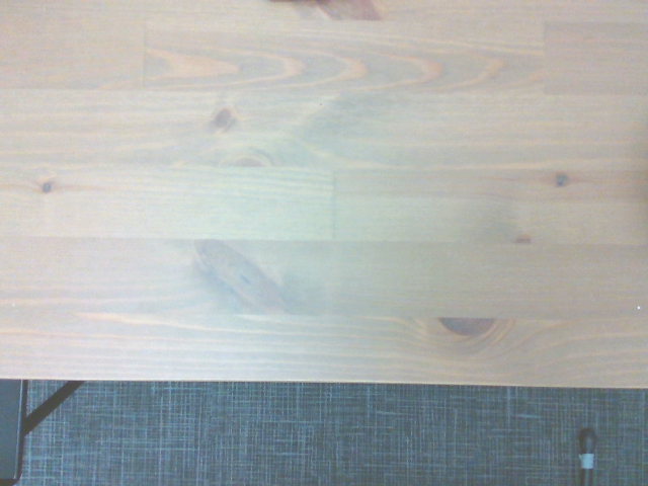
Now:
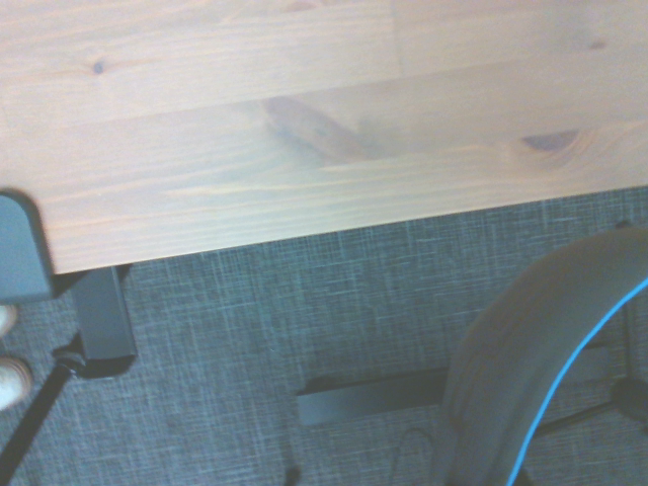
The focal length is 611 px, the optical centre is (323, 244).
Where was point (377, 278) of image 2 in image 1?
[328, 445]
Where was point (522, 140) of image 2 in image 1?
[440, 319]
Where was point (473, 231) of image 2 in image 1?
[433, 411]
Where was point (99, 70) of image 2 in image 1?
[47, 189]
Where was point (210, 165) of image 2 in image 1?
[130, 293]
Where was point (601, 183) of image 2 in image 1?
[515, 378]
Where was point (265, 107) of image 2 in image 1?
[197, 247]
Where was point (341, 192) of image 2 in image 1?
[255, 342]
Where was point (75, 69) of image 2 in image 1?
[24, 183]
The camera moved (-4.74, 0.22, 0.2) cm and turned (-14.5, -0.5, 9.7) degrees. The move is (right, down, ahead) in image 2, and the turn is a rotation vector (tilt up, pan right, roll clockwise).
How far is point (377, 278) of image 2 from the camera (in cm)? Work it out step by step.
Match in image 1: (328, 445)
Lens distortion: small
Without the rotation = (328, 445) rotated by (14.5, 0.5, -9.7) degrees = (352, 280)
Disparity in x = 352 − 377 = -25 px
Pixels from centre = 352 − 323 = 29 px
Depth = (focal length × move right − pixels from centre × move ahead) / disparity = (611 × (-4.74) − 29 × 0.2) / (-25) = (-2896.14 − 5.8) / (-25) = -2901.94 / (-25) = 116.1 cm
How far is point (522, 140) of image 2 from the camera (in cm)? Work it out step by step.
Match in image 1: (440, 319)
Lens distortion: small
Without the rotation = (440, 319) rotated by (14.5, 0.5, -9.7) degrees = (444, 143)
Disparity in x = 444 − 522 = -78 px
Pixels from centre = 444 − 323 = 121 px
Depth = (focal length × move right − pixels from centre × move ahead) / disparity = (611 × (-4.74) − 121 × 0.2) / (-78) = (-2896.14 − 24.2) / (-78) = -2920.34 / (-78) = 37.4 cm
